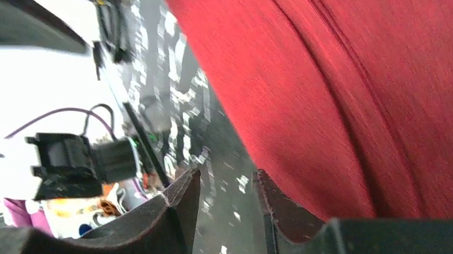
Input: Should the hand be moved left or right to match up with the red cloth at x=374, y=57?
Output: right
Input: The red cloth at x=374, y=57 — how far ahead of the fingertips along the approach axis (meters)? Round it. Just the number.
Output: 0.01
